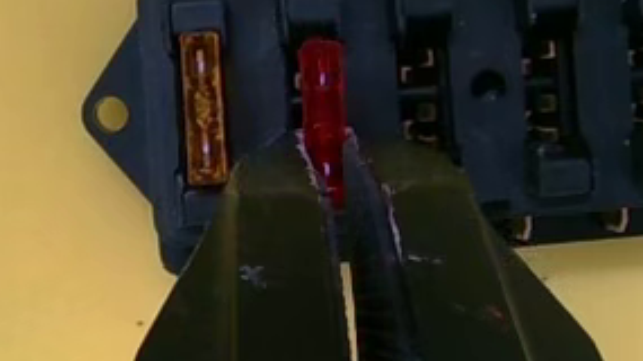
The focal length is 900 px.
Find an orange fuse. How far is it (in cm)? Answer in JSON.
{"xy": [201, 104], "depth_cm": 11.5}
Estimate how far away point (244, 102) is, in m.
0.117
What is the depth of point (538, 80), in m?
0.121
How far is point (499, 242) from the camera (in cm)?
7.3
